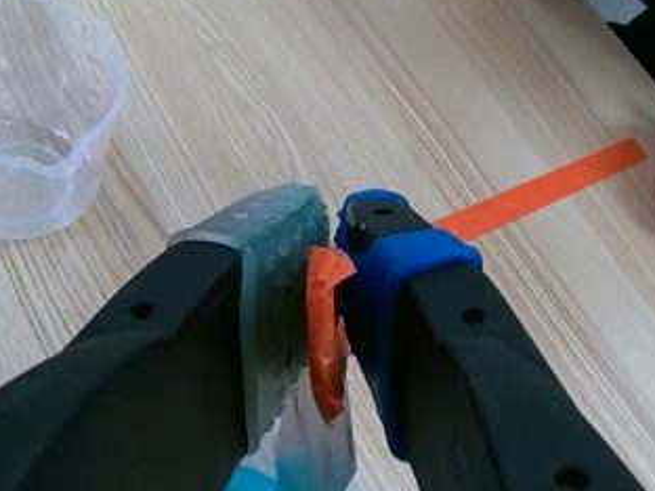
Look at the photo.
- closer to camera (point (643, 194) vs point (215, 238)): Point (215, 238).
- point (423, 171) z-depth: 49.9 centimetres.
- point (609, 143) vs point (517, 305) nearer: Point (517, 305).
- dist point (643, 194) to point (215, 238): 49.2 centimetres.
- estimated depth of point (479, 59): 56.0 centimetres.
